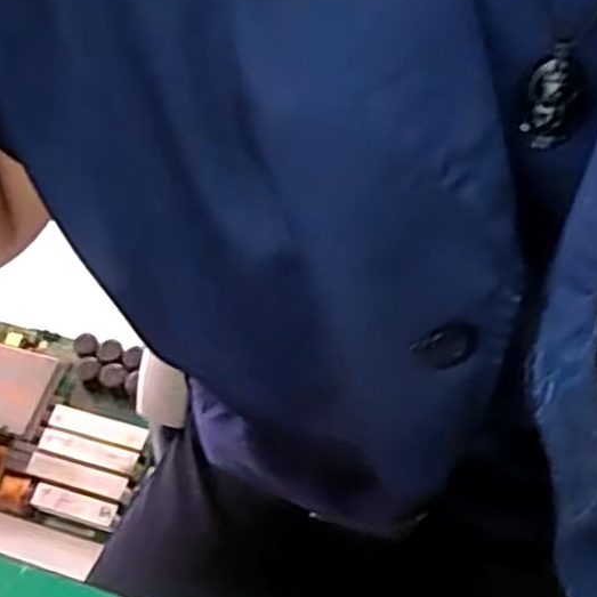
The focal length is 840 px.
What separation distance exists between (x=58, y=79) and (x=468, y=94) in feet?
0.389

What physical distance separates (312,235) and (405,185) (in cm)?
3.2

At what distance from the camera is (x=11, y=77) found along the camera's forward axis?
0.249 m

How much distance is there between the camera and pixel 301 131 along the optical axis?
0.219 metres

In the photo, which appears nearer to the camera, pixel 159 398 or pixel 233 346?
pixel 233 346

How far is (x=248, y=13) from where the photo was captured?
0.210m

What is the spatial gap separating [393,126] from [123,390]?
761 millimetres

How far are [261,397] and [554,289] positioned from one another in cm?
16.3

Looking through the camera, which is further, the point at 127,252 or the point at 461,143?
the point at 127,252

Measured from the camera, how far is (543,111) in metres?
0.211

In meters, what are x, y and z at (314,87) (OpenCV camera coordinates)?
(0.004, -0.051, 0.211)

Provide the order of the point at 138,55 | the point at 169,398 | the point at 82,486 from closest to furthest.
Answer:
the point at 138,55 < the point at 169,398 < the point at 82,486

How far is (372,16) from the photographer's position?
0.198 m

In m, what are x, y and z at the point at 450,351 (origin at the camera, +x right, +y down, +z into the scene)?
(0.049, 0.017, 0.272)

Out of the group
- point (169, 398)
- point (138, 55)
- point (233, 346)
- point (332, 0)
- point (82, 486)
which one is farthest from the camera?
point (82, 486)

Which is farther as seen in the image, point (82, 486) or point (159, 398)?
point (82, 486)

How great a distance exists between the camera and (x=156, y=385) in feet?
1.710

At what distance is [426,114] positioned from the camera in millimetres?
210

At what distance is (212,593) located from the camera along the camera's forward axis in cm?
42.8

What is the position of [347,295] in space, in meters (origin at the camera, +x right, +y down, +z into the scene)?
(0.015, -0.001, 0.253)

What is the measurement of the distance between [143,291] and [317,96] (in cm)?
12.5

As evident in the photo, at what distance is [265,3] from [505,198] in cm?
7.8

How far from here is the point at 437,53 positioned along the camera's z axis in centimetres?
20.1
